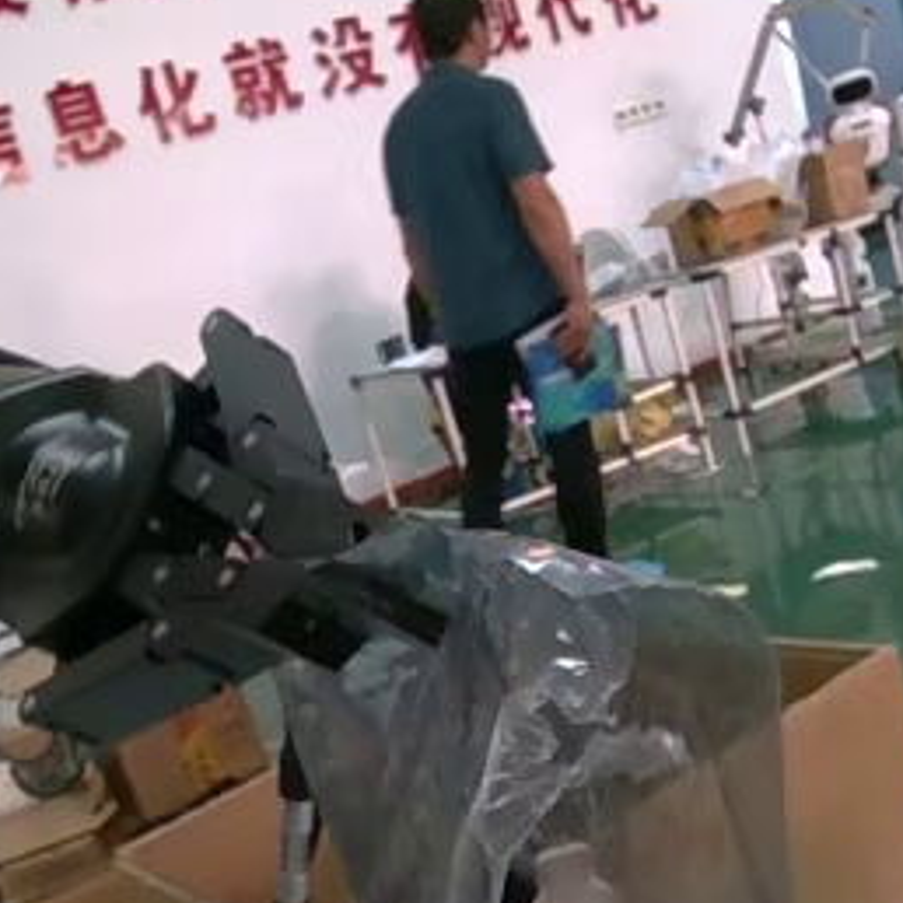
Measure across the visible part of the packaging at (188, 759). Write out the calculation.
Actual size ≈ 24.2 cm
Opposite edges: (117, 796), (254, 725)
Size in the image = √((254 - 117)² + (796 - 725)²) = 154 px
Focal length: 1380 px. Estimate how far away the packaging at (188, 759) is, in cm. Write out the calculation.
Distance = focal length × actual size / size in the image = 1380 × 24.2 / 154 = 216.9 cm
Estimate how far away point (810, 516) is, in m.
3.999
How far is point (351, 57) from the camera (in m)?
5.275
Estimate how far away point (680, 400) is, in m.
4.986
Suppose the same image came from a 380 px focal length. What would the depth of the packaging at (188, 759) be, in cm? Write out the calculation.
Distance = focal length × actual size / size in the image = 380 × 24.2 / 154 = 59.7 cm
